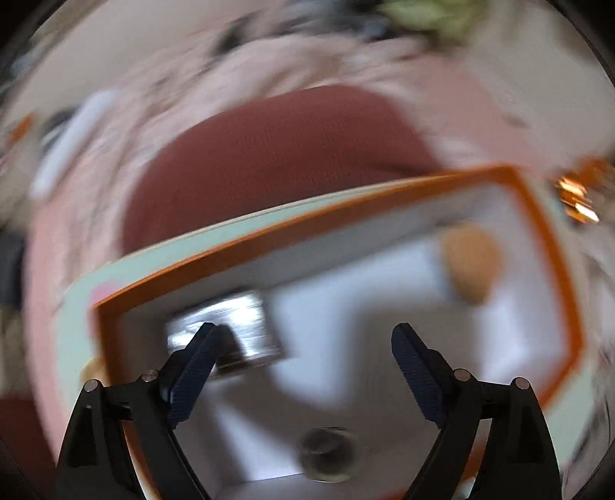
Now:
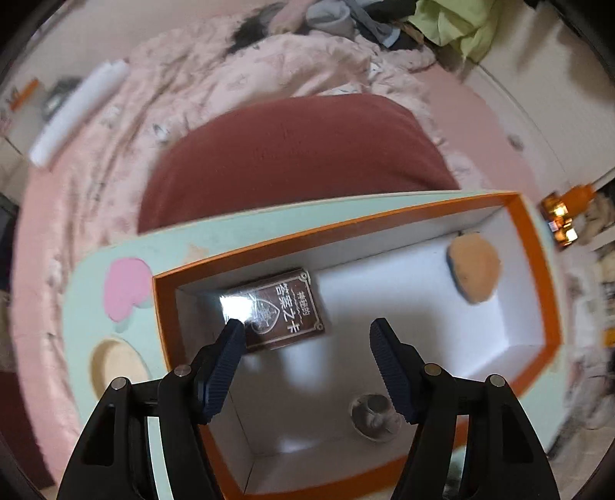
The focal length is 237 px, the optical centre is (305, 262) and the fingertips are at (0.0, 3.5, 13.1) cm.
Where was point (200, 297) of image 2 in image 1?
[145, 324]
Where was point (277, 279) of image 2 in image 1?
[225, 299]
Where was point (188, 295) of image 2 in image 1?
[132, 322]
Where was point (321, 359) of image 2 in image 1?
[280, 385]
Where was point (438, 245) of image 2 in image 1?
[423, 241]
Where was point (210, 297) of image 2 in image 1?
[156, 324]
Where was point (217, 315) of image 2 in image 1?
[162, 344]
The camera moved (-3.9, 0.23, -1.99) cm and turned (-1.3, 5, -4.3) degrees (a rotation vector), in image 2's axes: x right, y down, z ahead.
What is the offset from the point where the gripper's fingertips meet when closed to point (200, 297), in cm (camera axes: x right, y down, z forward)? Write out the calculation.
Same point in image 1: (145, 324)
Lens distortion: too large to triangulate
Depth by eye ≈ 13.4 cm
Right of the camera ≈ -6.4 cm
Down from the camera ≈ 2.1 cm
Offset = (right, down, depth) - fingertips = (-6.4, 2.1, 13.4) - (0.0, 3.5, 13.1) = (-6.4, -1.4, 0.3) cm
Would the fingertips close on that exact spot? no
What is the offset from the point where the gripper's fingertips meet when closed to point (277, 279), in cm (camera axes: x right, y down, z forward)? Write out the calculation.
Same point in image 1: (225, 299)
Lens distortion: small
Corrected for the turn = (225, 299) rotated by (1.3, -5, 4.3) degrees = (199, 288)
Disparity in x = 199 - 277 = -78 px
Pixels from centre = 199 - 305 = -106 px
Depth = (focal length * move right - pixels from centre * move ahead) / disparity = (237 * (-3.9) - (-106) * (-1.99)) / (-78) = (-924.3 - 210.94) / (-78) = -1135.24 / (-78) = 14.6 cm
Right of the camera = (x - centre x) * depth / focal length = (277 - 305) * 14.6 / 237 = -1.7 cm
Down from the camera = (y - centre y) * depth / focal length = (279 - 262) * 14.6 / 237 = 1.0 cm
Offset = (right, down, depth) - fingertips = (-1.7, 1.0, 14.6) - (0.0, 3.5, 13.1) = (-1.7, -2.5, 1.5) cm
Would the fingertips close on that exact spot? no
